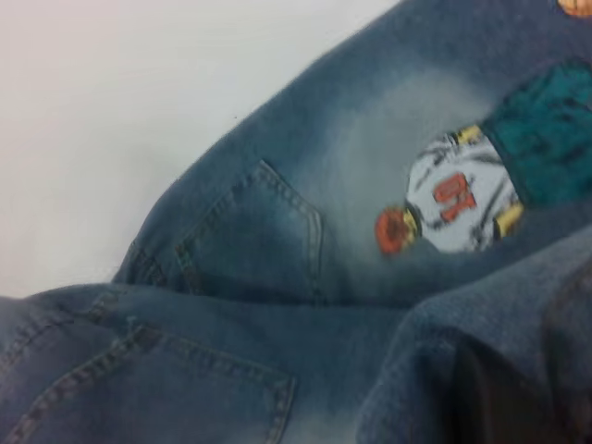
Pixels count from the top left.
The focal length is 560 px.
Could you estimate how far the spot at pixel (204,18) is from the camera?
About 0.449 m.
